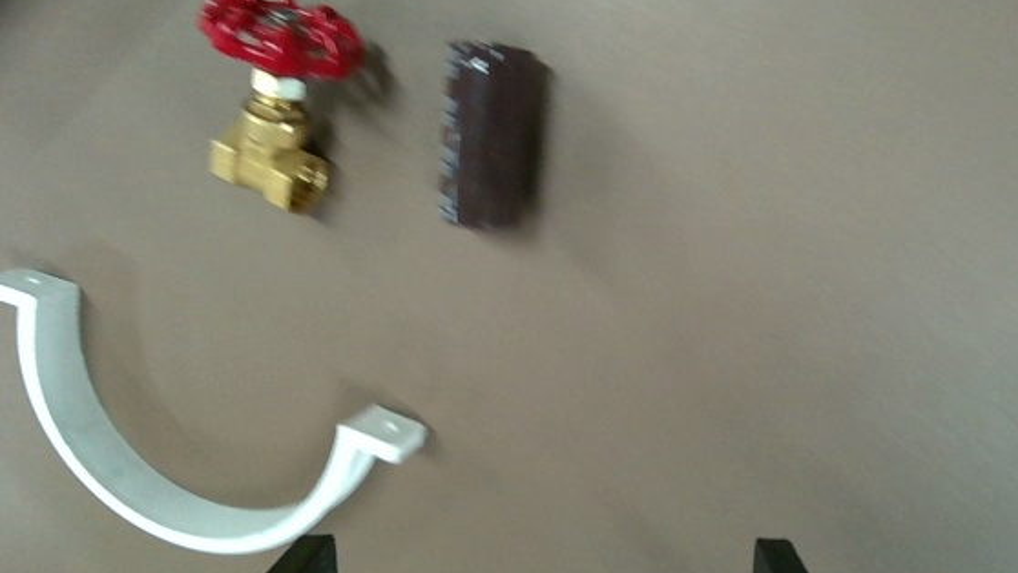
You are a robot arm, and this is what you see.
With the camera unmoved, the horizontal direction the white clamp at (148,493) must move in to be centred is right.
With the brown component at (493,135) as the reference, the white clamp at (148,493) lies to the left in the picture.
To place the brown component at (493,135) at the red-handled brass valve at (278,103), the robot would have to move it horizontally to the left in the image.
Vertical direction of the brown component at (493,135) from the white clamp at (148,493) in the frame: up
